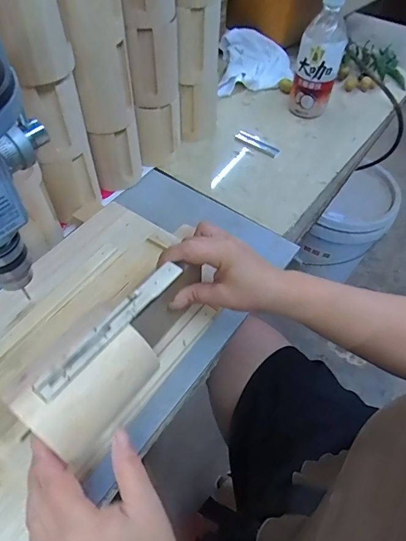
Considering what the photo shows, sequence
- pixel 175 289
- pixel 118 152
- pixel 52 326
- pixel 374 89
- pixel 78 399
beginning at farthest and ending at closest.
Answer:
1. pixel 374 89
2. pixel 118 152
3. pixel 52 326
4. pixel 175 289
5. pixel 78 399

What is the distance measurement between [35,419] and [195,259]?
176 millimetres

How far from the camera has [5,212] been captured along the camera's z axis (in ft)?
0.736

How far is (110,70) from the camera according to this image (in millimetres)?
434

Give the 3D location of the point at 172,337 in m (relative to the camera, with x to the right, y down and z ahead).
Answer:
(-0.030, 0.065, 0.367)

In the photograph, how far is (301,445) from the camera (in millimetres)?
443

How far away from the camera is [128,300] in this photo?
317 millimetres

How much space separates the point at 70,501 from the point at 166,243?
283 mm

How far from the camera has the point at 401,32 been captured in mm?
869

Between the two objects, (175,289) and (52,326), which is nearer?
(175,289)

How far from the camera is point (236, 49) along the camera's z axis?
770 millimetres

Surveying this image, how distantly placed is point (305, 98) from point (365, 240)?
494 mm

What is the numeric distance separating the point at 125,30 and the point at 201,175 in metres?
0.213

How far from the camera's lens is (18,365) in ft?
1.218

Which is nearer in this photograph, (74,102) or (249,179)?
(74,102)

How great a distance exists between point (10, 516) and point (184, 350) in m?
0.191

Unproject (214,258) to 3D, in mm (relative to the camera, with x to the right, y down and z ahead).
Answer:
(11, -11, 341)

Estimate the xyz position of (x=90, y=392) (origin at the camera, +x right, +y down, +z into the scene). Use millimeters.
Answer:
(-83, 89, 280)

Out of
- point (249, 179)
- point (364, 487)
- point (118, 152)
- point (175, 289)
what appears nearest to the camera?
point (364, 487)

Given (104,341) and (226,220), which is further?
(226,220)

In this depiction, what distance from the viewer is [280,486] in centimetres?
38.5

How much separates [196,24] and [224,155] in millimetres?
187

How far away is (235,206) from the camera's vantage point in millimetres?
546
